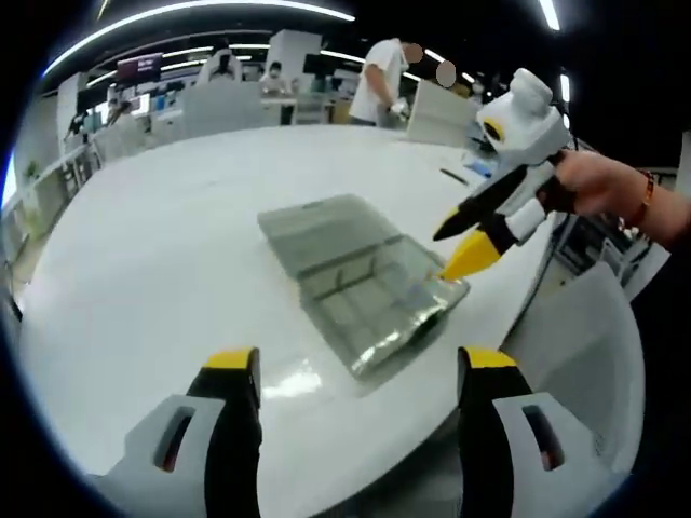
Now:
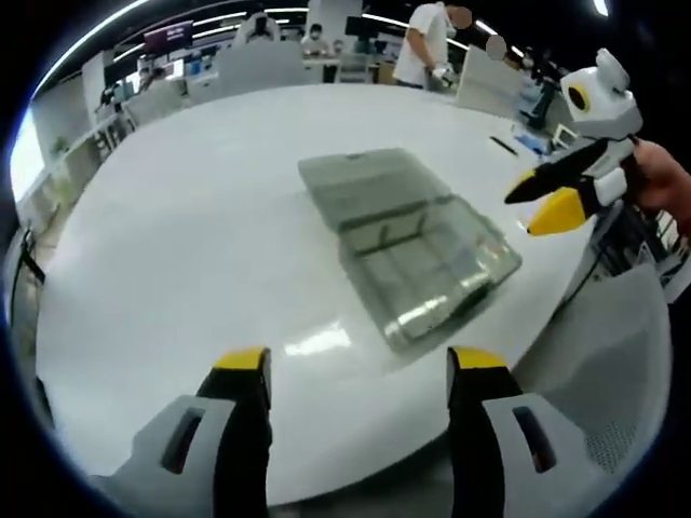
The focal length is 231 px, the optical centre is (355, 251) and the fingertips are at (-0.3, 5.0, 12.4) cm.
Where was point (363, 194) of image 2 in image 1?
[318, 243]
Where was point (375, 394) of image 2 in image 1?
[345, 421]
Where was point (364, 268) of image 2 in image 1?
[323, 311]
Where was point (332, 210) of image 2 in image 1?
[290, 261]
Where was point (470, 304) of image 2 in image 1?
[422, 333]
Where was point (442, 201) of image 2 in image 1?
[391, 242]
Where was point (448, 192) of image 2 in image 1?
[396, 233]
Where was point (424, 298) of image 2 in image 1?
[382, 333]
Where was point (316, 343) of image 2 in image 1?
[283, 381]
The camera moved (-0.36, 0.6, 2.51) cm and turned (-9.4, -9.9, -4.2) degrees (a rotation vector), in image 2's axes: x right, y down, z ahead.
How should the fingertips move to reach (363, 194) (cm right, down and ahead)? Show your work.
In image 1: (318, 243)
Lens distortion: small
With the camera's turn undone = (318, 243) rotated by (9.4, 9.9, 4.2) degrees = (360, 204)
Parallax in y = 204 - 194 = 10 px
Pixels from centre = 204 - 251 = -47 px
Depth = (focal length * move down - pixels from centre * move ahead) / parallax = (231 * 0.6 - (-47) * 2.51) / 10 = (138.6 - (-117.97)) / 10 = 256.57 / 10 = 25.7 cm
Right of the camera: about 0.9 cm
Down from the camera: about -6.5 cm
From the fingertips = (right, down, depth) - fingertips = (0.9, -6.5, 25.7) - (-0.3, 5.0, 12.4) = (1.2, -11.5, 13.3) cm
If I closed now, would that point be between the fingertips? no
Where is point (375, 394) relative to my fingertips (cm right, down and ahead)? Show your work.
In image 1: (345, 421)
Lens distortion: too large to triangulate
Depth: about 15.6 cm
Right of the camera: about 1.6 cm
Down from the camera: about 11.3 cm
From the fingertips = (right, down, depth) - fingertips = (1.6, 11.3, 15.6) - (-0.3, 5.0, 12.4) = (1.9, 6.3, 3.2) cm
If I closed now, would that point be between the fingertips? no
